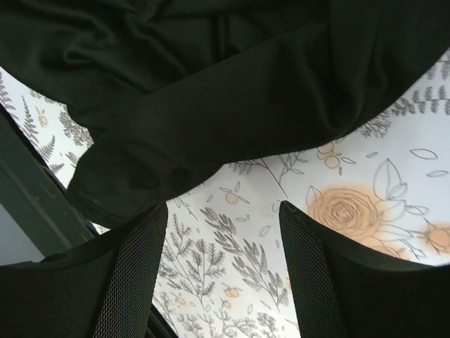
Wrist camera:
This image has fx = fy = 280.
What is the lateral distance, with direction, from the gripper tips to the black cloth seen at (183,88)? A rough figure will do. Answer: 2 centimeters left
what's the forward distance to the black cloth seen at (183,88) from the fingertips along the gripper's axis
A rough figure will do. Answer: 5 centimeters
